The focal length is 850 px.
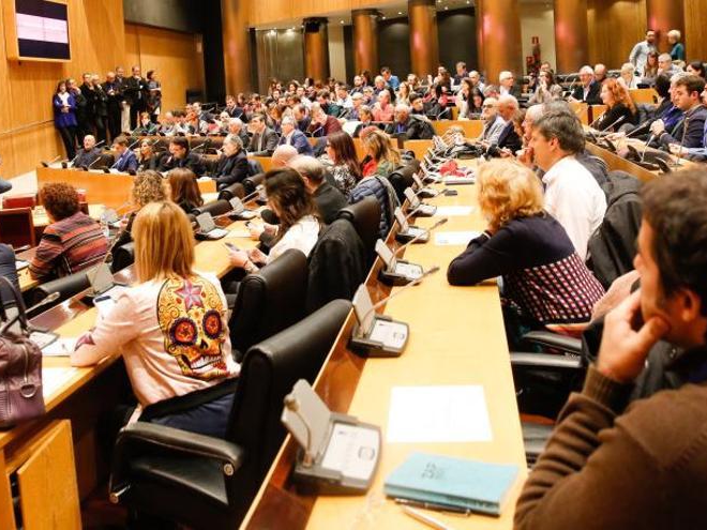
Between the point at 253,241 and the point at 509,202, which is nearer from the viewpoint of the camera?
the point at 509,202

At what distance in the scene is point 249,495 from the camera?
7.58ft

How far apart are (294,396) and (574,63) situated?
15291 mm

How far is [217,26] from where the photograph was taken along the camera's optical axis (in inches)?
895

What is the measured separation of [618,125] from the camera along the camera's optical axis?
330 inches

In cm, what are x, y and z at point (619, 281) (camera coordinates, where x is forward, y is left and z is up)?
(235, -73, -4)

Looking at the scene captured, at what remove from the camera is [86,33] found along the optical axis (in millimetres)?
16824

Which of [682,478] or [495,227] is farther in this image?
[495,227]

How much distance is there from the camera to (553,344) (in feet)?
9.47

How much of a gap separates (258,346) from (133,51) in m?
19.3

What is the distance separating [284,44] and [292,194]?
832 inches

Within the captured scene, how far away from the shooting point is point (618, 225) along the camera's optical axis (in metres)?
3.13

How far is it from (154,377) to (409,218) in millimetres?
2647

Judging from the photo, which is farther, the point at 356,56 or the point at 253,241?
the point at 356,56

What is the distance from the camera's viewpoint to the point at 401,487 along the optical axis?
1.65 m

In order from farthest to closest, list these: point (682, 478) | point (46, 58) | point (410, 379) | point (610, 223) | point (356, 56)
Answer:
point (356, 56) → point (46, 58) → point (610, 223) → point (410, 379) → point (682, 478)

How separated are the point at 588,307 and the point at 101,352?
172cm

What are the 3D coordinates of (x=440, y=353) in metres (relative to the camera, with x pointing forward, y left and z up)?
(2.56, -0.26, -0.27)

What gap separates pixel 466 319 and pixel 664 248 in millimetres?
1792

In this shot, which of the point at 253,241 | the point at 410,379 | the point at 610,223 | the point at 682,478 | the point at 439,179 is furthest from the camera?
the point at 439,179

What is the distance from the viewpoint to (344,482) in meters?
1.69

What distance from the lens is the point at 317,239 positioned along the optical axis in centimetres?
416

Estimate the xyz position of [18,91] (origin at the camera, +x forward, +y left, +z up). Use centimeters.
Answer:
(1448, 575, 298)
